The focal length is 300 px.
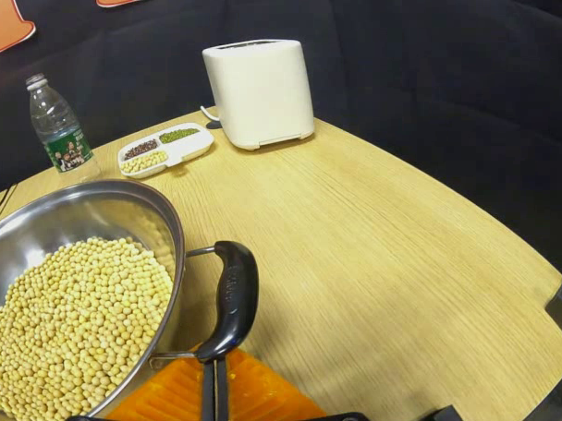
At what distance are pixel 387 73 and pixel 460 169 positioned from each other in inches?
12.68

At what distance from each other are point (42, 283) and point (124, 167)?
0.746 feet

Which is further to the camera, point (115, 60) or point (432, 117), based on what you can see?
point (432, 117)

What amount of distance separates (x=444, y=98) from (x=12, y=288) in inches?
34.14

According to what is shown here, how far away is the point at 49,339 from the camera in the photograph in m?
0.154

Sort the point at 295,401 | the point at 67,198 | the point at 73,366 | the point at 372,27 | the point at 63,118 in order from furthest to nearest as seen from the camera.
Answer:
the point at 372,27 → the point at 63,118 → the point at 67,198 → the point at 73,366 → the point at 295,401

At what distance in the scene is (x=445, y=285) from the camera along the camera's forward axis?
191mm

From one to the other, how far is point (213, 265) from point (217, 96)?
0.284 m

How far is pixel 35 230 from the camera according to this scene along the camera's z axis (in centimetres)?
22.7

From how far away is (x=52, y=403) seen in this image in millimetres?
108

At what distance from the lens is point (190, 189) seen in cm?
33.4

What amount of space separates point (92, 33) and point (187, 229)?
0.590 metres

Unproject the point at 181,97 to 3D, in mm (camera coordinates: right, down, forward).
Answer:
(-224, -313, 632)

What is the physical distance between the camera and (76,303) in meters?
0.187

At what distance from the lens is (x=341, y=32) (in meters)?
0.654

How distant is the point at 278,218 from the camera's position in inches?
10.77

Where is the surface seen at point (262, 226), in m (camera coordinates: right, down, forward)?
(-0.016, 0.017, 0.266)

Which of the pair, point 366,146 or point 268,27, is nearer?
point 366,146

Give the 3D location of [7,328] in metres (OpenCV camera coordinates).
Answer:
(-0.230, 0.120, 0.153)

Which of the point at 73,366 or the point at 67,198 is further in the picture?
the point at 67,198

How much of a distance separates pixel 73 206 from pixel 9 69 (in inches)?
20.81

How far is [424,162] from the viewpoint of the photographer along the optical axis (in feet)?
2.341

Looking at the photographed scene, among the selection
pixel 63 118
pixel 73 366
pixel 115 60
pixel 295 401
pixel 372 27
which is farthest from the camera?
pixel 372 27
